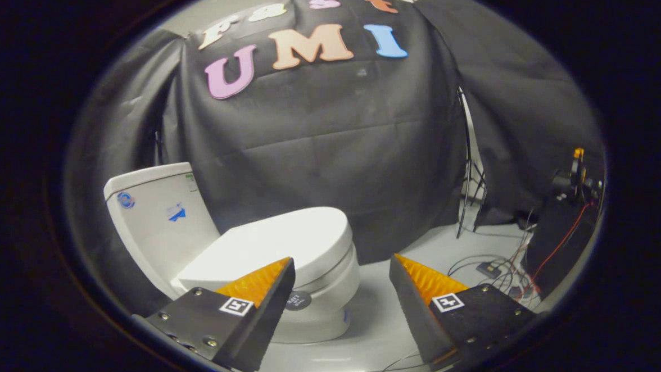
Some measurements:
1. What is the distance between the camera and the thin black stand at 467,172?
Somewhere near 79.4 cm.
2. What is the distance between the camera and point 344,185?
Somewhere near 76.9 cm.
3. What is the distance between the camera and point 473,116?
Somewhere near 65.1 cm.
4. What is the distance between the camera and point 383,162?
Somewhere near 73.8 cm.
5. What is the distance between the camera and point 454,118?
Somewhere near 69.0 cm.
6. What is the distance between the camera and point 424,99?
Somewhere near 65.2 cm.
